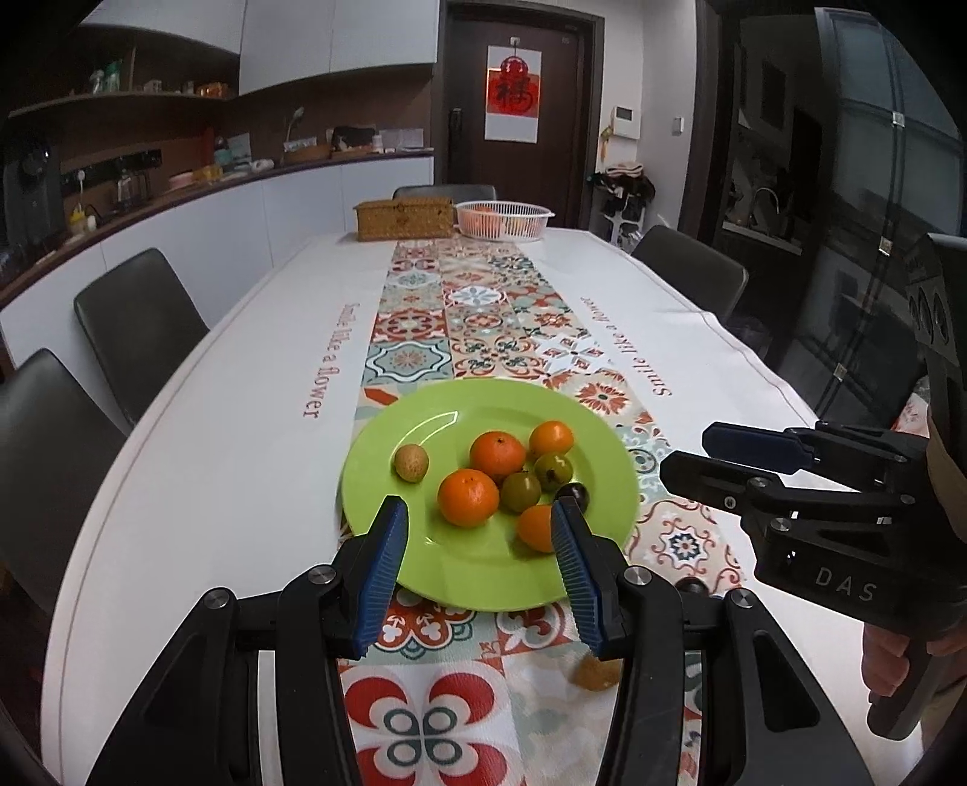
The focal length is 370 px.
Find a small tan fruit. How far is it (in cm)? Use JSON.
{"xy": [411, 462], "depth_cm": 26.4}
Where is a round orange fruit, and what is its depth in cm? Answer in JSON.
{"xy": [468, 497], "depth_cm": 23.1}
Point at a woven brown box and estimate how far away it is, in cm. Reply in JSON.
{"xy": [414, 216], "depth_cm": 85.0}
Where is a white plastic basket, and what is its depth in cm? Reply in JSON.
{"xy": [495, 219], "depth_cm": 83.4}
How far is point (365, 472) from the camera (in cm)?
26.3
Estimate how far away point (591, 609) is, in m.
0.074
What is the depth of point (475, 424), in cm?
32.7
